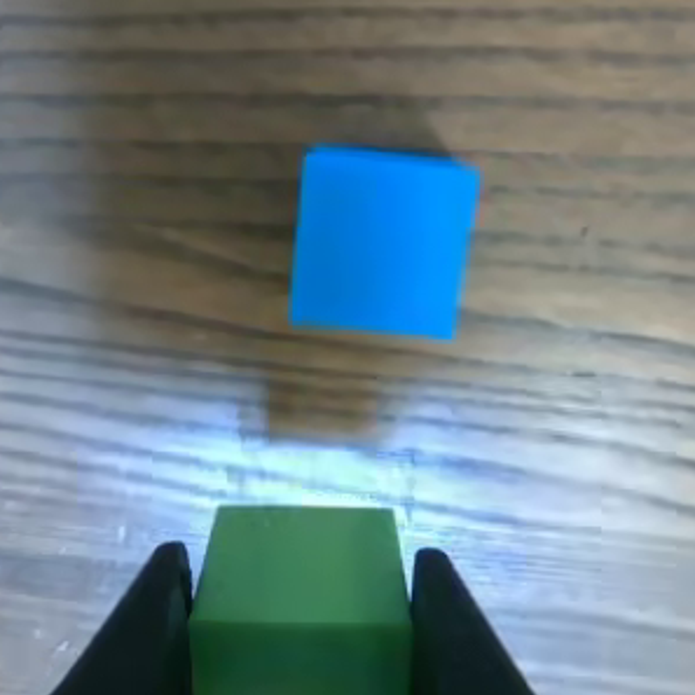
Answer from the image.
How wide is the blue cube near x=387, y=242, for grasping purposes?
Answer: Approx. 27 mm.
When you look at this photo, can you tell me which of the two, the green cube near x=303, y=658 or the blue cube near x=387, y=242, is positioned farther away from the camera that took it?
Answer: The blue cube.
